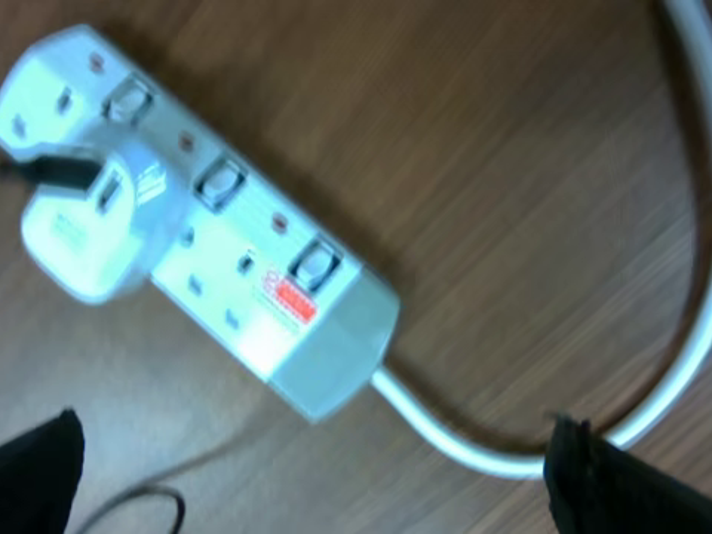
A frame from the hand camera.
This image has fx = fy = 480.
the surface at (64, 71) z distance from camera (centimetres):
20
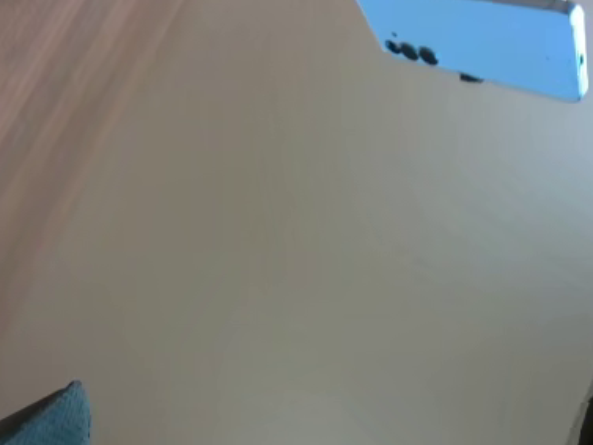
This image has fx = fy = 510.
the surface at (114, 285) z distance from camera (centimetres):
60
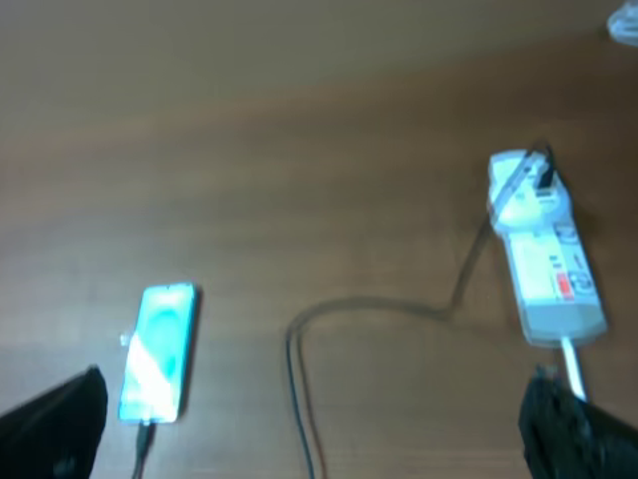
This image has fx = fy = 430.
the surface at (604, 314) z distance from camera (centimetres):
40
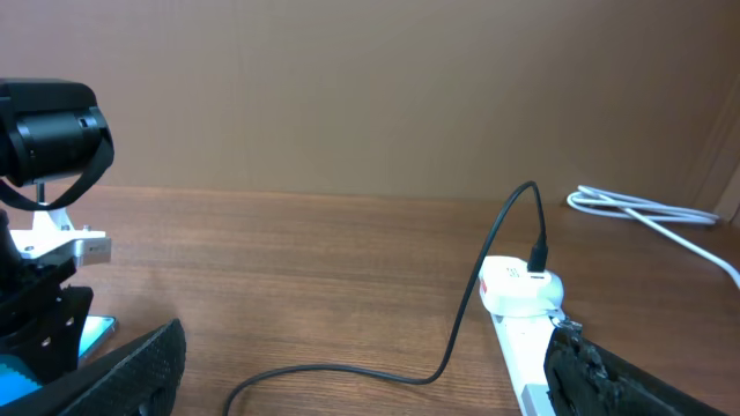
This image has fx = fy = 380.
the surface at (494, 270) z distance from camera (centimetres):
36
